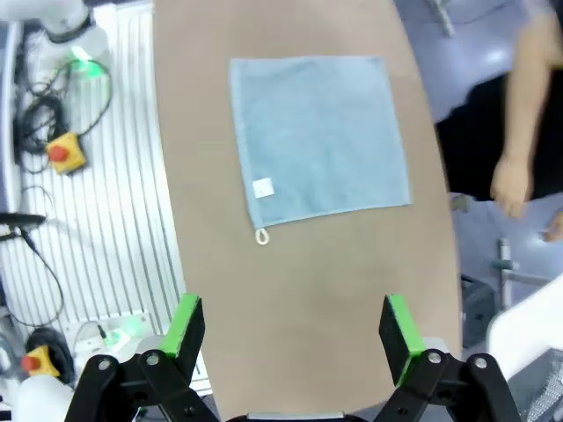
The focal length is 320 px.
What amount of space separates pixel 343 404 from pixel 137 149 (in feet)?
2.415

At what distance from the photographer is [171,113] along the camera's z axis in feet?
1.823

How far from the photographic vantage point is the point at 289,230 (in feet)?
1.942

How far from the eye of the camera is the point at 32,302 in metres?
0.603

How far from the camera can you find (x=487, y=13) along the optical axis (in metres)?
1.952

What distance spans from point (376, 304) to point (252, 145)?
403mm

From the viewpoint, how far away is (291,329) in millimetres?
586

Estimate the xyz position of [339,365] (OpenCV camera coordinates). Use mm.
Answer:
(115, 305, 604)

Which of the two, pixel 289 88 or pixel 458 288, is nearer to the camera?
pixel 289 88

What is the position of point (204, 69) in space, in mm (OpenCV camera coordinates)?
(-156, -294, 571)

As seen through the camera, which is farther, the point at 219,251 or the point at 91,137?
the point at 91,137

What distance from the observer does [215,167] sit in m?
0.570

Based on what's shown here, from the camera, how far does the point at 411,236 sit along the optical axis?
0.645 metres

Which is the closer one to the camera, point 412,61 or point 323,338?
point 323,338

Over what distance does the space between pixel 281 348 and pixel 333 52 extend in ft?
2.058

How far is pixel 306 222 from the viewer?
0.599 metres

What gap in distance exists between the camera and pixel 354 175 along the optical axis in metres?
0.621

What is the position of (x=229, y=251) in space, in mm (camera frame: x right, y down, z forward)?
(-98, 62, 569)

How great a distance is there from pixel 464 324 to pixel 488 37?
2.256 metres

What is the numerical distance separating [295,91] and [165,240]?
42.3 centimetres

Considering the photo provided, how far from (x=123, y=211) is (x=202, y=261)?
0.258 metres
